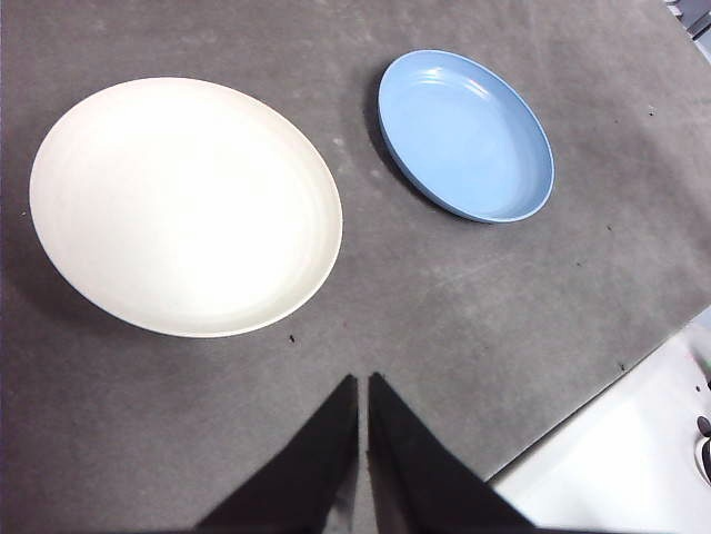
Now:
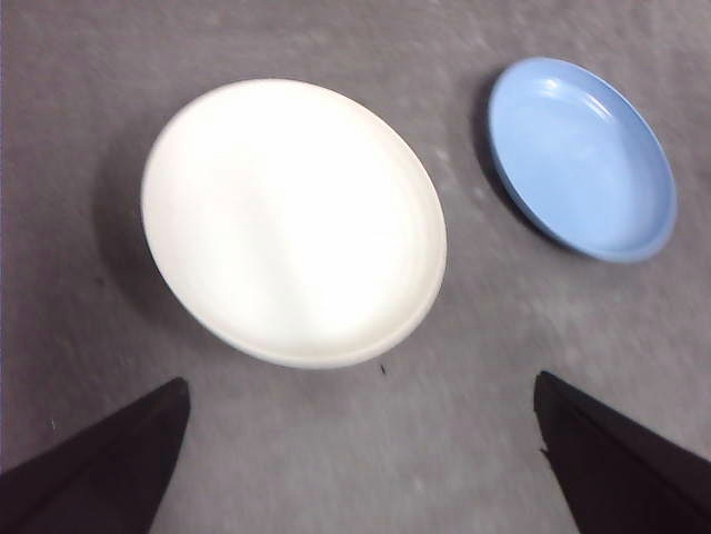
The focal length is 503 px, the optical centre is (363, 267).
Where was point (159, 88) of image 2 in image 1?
[47, 92]
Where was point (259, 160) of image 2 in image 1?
[153, 153]
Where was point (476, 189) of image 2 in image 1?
[372, 170]
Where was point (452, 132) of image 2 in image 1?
[345, 120]
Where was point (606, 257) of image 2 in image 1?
[497, 223]
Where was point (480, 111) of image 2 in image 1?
[372, 101]
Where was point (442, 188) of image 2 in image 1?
[340, 171]
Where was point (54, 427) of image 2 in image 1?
out of view
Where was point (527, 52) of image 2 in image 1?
[413, 45]
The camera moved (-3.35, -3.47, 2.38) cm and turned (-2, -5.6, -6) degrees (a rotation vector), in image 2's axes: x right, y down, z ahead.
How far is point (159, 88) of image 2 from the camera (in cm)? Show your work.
In image 1: (47, 92)
Lens distortion: small
With the camera's turn undone = (47, 92) rotated by (2, 5.6, 6) degrees = (128, 53)
Disparity in y = 53 - 88 = -35 px
Pixels from centre = 53 - 267 = -214 px
Depth = (focal length * move down - pixels from centre * move ahead) / disparity = (503 * (-3.47) - (-214) * 2.38) / (-35) = (-1745.41 - (-509.32)) / (-35) = -1236.09 / (-35) = 35.3 cm
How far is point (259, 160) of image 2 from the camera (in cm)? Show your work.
In image 1: (153, 153)
Lens distortion: small
With the camera's turn undone = (153, 153) rotated by (2, 5.6, 6) degrees = (220, 120)
Disparity in y = 120 - 160 = -40 px
Pixels from centre = 120 - 267 = -147 px
Depth = (focal length * move down - pixels from centre * move ahead) / disparity = (503 * (-3.47) - (-147) * 2.38) / (-40) = (-1745.41 - (-349.86)) / (-40) = -1395.55 / (-40) = 34.9 cm
